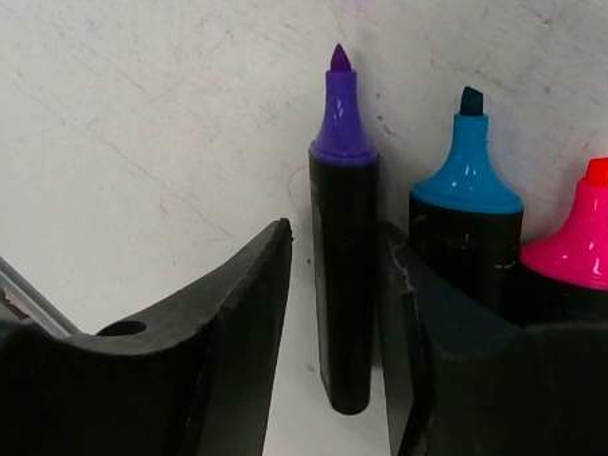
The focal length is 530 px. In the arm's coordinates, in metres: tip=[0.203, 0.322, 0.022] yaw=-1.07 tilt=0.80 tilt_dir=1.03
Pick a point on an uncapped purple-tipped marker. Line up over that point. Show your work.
Uncapped purple-tipped marker: pixel (343, 237)
Spot straight below the gripper: (331, 235)
Error right in the image: about 0.011 m
Error up in the image: about 0.005 m
Image right, in the arm's axes = (cos(yaw), sin(yaw)) = (cos(-1.07), sin(-1.07)) = (0.480, -0.877)
Image up, in the arm's axes = (-sin(yaw), cos(yaw)) = (0.877, 0.480)
Move = error right * image right + error up * image up = 0.011 * (0.480, -0.877) + 0.005 * (0.877, 0.480) = (0.010, -0.007) m
New position = tip + move = (0.203, 0.322) + (0.010, -0.007) = (0.213, 0.315) m
Length of the move = sqrt(0.010^2 + (-0.007)^2) = 0.012 m
Already lined up (within 0.02 m)? 0.012 < 0.02, so yes
